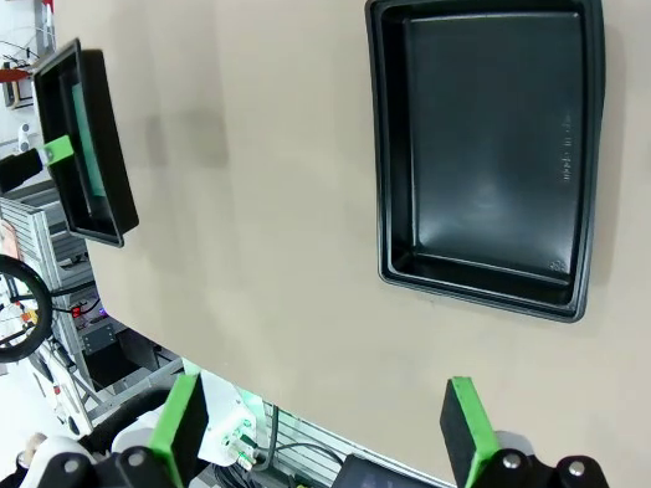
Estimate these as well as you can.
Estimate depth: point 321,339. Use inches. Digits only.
16.2
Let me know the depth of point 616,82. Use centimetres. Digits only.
20.2
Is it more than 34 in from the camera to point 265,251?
no
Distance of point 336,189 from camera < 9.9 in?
no
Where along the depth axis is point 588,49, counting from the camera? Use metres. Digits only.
0.186
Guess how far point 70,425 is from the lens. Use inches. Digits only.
73.1
